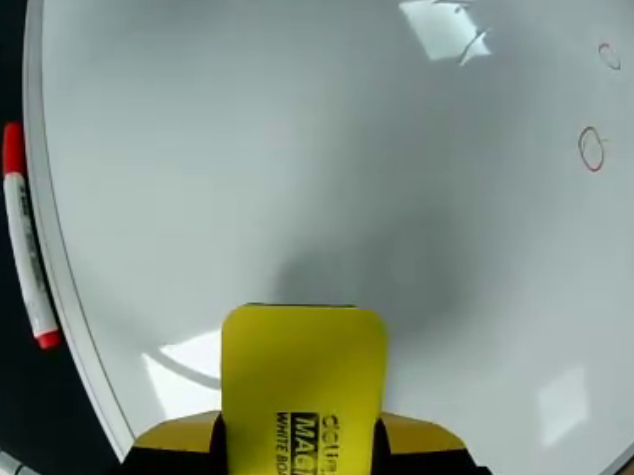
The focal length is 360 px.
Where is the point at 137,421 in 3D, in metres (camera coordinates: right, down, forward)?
(-0.095, 0.097, 0.153)

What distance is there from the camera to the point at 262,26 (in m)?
0.18

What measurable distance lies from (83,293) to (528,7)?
36.4cm

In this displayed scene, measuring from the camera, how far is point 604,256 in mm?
186

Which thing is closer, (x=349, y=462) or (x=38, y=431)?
(x=349, y=462)

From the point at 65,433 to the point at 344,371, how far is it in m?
0.19

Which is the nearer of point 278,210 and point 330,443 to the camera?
point 330,443

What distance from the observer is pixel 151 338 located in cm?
15.9

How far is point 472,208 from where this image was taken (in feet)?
0.59

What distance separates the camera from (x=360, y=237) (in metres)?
0.17

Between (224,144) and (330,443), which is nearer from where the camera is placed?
(330,443)

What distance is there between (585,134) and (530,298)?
0.429ft

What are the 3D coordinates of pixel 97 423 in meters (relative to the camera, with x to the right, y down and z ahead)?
(-0.124, 0.103, 0.153)

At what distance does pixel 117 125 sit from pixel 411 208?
16.5 centimetres

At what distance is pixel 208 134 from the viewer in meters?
0.17

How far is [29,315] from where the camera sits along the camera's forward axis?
150mm

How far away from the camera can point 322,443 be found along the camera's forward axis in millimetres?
85

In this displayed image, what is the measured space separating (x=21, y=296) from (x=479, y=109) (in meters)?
0.29

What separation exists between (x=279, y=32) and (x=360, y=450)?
0.669ft

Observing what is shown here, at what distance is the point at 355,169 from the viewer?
0.578 feet

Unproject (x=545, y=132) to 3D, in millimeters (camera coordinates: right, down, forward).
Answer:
(148, -70, 190)
